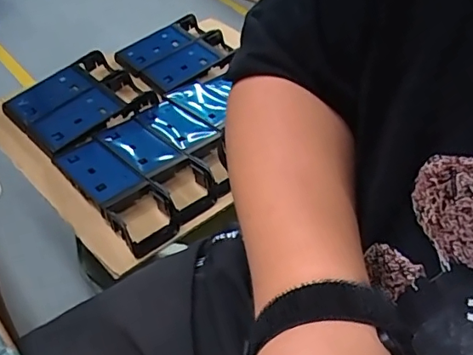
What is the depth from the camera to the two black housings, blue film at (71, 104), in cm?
85.9
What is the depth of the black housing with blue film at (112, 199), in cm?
70.5
